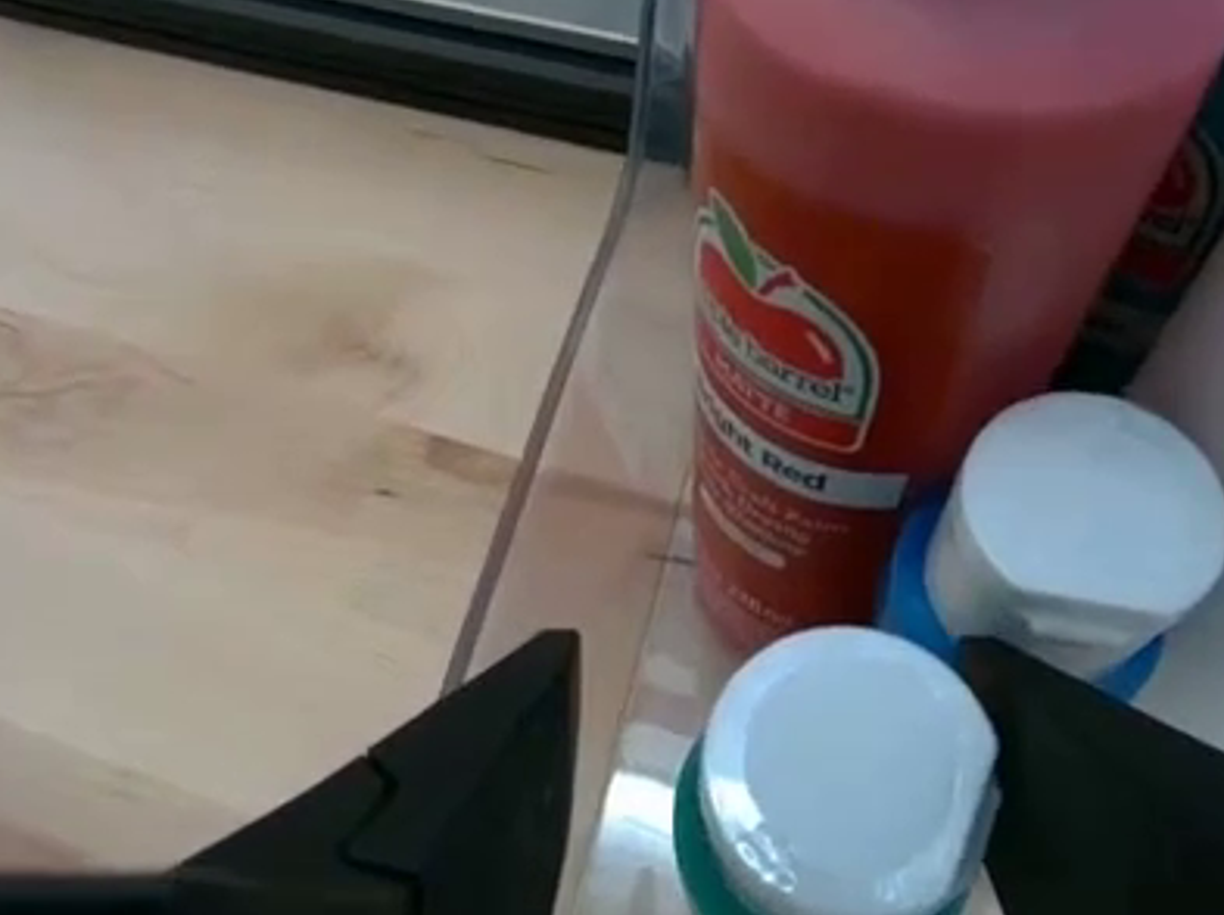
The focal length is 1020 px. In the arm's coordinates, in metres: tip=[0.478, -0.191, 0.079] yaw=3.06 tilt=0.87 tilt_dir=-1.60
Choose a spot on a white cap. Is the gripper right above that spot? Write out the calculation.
White cap: at (833, 795)
Spot straight below the gripper: (773, 674)
Error right in the picture ≈ 0.004 m
Error up in the picture ≈ -0.017 m
Picture right, in the arm's axes = (cos(yaw), sin(yaw)) = (cos(3.06), sin(3.06)) = (-0.997, 0.082)
Picture up, in the arm's axes = (-sin(yaw), cos(yaw)) = (-0.082, -0.997)
Move = error right · picture right + error up · picture up = 0.004 · (-0.997, 0.082) + (-0.017) · (-0.082, -0.997) = (-0.003, 0.017) m
Goal = tip + move = (0.478, -0.191) + (-0.003, 0.017) = (0.475, -0.174) m
Length of the move = √((-0.003)² + 0.017²) = 0.017 m
Lined up (within 0.02 m)? 0.017 < 0.02, so yes
